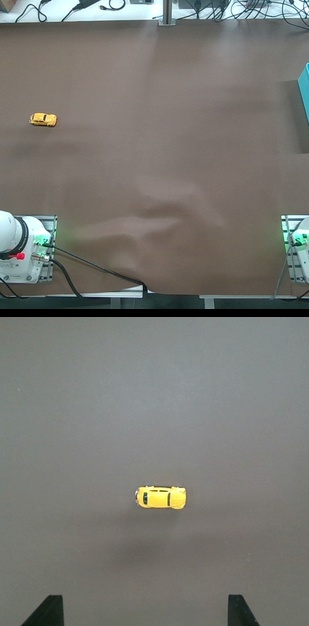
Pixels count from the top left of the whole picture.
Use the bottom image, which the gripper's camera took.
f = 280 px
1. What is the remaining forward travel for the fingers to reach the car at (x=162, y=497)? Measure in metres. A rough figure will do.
The fingertips would come level with the car at (x=162, y=497) after a forward move of 0.43 m.
